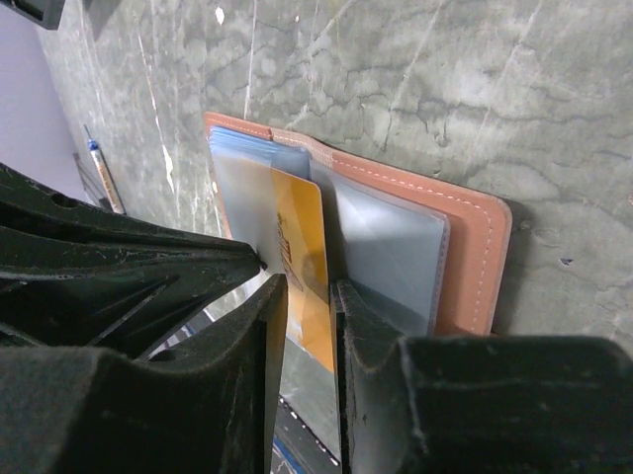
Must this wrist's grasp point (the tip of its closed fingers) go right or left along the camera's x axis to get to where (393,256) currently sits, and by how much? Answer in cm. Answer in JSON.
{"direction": "right", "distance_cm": 2.4}

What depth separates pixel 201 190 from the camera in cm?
25.2

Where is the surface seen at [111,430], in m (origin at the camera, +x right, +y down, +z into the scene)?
(-0.021, 0.020, 0.038)

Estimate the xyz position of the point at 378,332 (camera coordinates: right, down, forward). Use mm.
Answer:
(12, 22, 88)

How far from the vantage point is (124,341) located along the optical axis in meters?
0.169

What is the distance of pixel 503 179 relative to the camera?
90 mm

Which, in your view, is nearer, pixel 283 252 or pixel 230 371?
pixel 230 371

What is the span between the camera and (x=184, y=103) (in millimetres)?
225

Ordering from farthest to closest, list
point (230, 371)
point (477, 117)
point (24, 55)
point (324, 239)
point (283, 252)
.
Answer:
point (24, 55), point (283, 252), point (324, 239), point (477, 117), point (230, 371)

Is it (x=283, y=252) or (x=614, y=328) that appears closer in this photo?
(x=614, y=328)

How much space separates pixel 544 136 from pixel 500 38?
23 mm

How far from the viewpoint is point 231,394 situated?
0.070 m

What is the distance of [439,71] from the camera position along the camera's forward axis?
0.094 m

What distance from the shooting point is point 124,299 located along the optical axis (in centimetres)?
15.9

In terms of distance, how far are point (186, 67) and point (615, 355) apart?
0.224 m

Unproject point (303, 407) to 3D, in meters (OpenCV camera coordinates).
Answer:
(-0.013, 0.106, 0.237)

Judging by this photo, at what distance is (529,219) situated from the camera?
0.089m

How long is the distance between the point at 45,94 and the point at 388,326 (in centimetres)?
76.7

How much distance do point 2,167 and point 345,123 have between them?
0.412 ft

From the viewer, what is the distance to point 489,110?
0.088 m

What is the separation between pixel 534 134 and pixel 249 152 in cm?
11.0

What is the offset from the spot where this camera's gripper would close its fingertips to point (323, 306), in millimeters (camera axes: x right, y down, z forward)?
(3, 11, 2)

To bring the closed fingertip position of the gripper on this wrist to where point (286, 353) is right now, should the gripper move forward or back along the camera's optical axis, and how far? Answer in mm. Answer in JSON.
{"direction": "forward", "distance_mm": 80}

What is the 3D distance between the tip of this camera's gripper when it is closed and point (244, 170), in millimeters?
56

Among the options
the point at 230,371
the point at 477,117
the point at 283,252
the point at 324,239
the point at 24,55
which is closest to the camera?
the point at 230,371

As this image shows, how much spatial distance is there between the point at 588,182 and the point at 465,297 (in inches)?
1.66

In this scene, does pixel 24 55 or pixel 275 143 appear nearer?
pixel 275 143
